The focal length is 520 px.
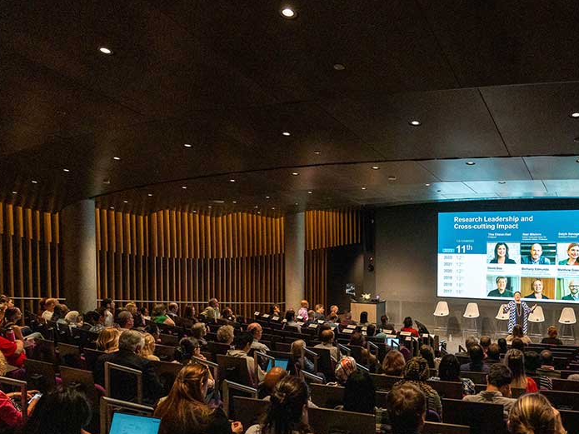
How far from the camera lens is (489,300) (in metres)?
16.3

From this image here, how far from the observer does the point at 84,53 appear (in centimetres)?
508

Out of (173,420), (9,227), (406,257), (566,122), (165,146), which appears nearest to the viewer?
(173,420)

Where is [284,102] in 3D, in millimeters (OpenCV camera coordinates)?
(-26, -1286, 6152)

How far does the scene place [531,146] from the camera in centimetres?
748

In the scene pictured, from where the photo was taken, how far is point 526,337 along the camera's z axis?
13848 mm

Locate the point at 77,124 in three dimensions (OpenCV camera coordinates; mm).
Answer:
(-2644, -1147, 7271)

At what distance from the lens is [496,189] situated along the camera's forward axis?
1293cm

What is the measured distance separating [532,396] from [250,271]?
58.4 ft

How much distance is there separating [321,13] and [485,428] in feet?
11.2

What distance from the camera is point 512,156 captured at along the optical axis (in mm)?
8263

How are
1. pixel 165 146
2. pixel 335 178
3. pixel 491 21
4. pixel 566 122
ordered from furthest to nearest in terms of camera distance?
pixel 335 178 > pixel 165 146 > pixel 566 122 > pixel 491 21

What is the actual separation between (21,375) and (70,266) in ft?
29.7

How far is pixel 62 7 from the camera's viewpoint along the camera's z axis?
431 cm

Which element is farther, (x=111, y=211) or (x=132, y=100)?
(x=111, y=211)

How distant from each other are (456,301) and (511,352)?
12.6m

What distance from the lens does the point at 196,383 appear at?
3.47 m

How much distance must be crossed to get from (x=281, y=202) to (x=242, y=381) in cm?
917

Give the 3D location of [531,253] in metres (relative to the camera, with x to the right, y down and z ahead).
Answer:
(7.76, 1.15, 15.70)

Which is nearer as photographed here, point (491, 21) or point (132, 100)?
point (491, 21)

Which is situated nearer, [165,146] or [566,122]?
[566,122]

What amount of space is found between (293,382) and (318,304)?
58.5ft

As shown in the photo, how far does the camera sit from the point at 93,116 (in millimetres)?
6892
